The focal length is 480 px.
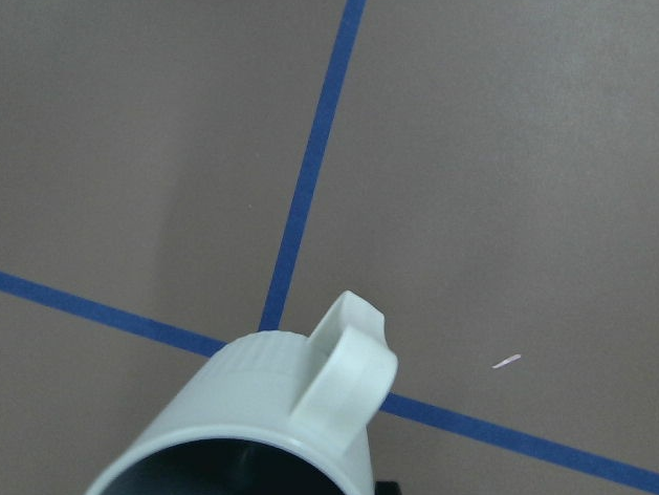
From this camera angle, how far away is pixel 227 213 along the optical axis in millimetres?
255

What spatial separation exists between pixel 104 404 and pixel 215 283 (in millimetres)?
87

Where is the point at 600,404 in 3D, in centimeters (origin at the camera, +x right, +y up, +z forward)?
(13.4, -7.7, 23.8)

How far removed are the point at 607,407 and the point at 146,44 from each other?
0.996 ft

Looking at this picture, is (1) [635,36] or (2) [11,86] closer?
(1) [635,36]

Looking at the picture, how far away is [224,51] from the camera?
0.259 m

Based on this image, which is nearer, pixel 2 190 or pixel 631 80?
pixel 631 80

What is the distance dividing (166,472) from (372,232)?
0.478 feet

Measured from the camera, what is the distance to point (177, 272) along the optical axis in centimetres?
25.5

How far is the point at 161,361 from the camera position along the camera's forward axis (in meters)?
0.253

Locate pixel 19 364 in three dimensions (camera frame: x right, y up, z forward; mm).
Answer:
(-167, -63, 259)

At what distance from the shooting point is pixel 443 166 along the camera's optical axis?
0.815 feet

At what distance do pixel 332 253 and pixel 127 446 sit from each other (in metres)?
0.147

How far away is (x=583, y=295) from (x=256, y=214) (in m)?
0.170

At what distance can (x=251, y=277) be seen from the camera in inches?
9.95

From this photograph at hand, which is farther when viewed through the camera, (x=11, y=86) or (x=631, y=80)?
(x=11, y=86)

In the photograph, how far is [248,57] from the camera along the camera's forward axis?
258mm

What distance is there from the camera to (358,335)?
0.129 metres

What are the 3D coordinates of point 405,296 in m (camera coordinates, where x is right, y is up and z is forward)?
(0.039, -0.025, 0.247)

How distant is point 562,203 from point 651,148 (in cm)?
5.2

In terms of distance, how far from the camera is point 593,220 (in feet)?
0.794
